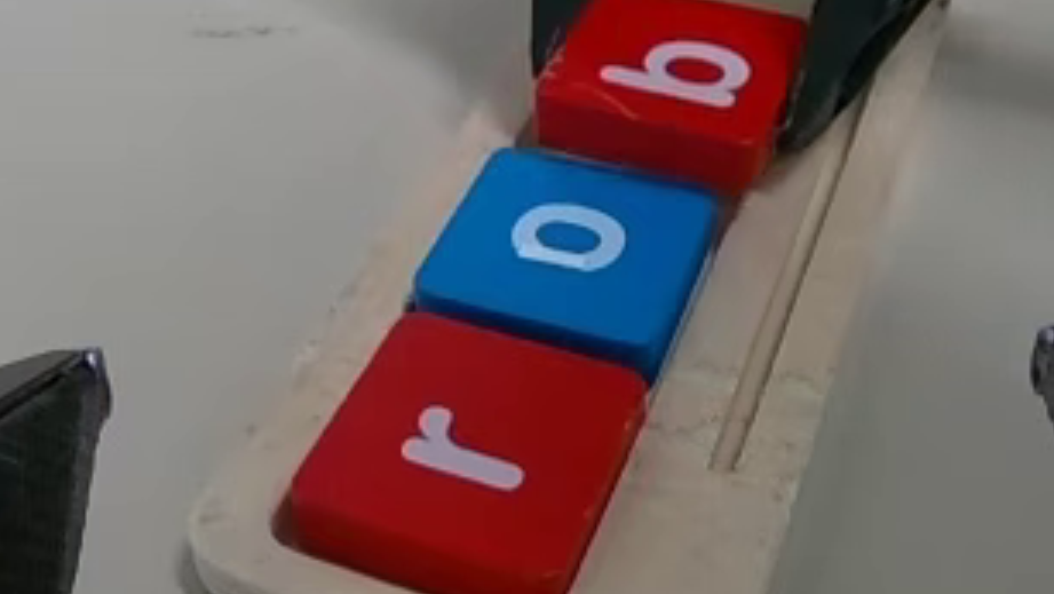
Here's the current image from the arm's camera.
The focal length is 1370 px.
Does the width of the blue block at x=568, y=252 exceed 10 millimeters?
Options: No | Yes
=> Yes
